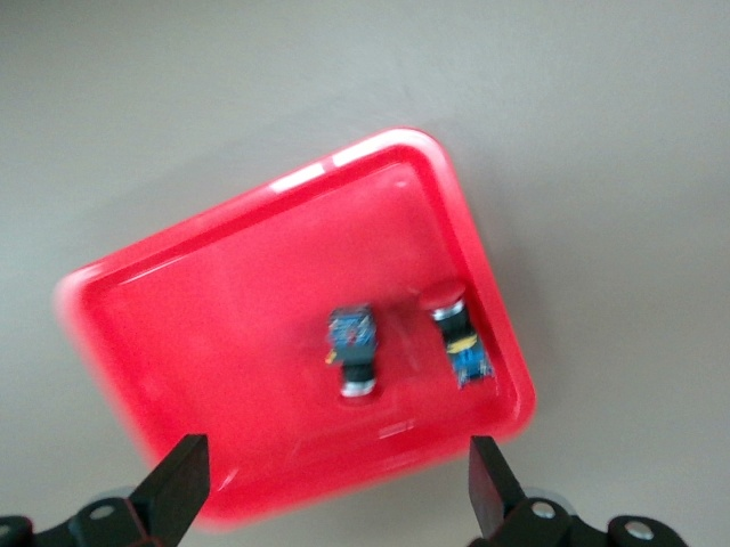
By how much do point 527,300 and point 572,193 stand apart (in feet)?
0.302

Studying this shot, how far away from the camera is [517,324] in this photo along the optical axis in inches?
14.69

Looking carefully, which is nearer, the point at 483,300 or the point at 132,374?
the point at 483,300

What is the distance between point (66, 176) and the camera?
36.4 centimetres

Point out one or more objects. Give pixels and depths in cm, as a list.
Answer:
- red tray (207, 342): 38.9 cm

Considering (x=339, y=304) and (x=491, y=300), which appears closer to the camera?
(x=491, y=300)

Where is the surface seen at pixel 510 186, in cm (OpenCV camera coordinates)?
(11.1, -7.2, 34.6)

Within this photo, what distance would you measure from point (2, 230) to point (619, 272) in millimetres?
523

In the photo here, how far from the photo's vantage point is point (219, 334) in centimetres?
38.6

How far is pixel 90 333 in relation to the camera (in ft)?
1.172

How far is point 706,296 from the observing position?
358 millimetres

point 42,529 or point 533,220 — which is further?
point 42,529

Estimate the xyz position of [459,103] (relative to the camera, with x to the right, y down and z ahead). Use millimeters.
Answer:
(69, -133, 334)

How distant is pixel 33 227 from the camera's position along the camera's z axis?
1.236 feet

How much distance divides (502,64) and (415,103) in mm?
69

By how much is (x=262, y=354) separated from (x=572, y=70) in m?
0.335

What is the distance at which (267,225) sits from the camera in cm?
36.1

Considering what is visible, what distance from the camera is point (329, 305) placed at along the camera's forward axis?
1.231 feet
